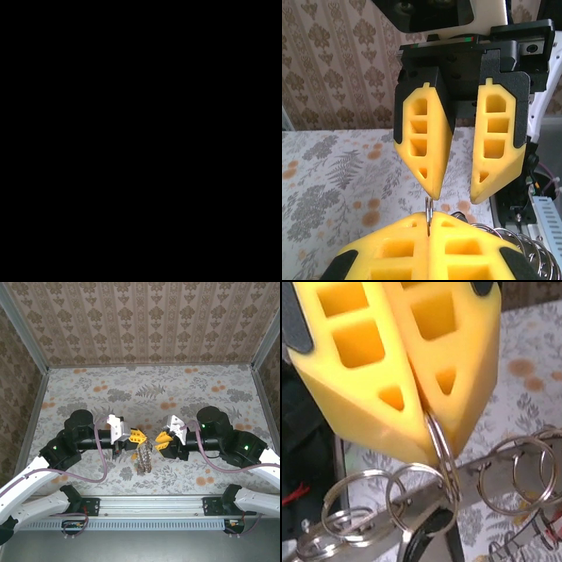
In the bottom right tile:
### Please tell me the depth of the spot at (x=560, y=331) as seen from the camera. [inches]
roughly 26.1 inches

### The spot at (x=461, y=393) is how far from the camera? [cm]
roughly 9.3 centimetres

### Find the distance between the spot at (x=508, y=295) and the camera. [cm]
roughly 78.0 centimetres

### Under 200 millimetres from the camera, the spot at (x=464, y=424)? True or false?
true

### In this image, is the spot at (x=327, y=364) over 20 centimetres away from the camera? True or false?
false

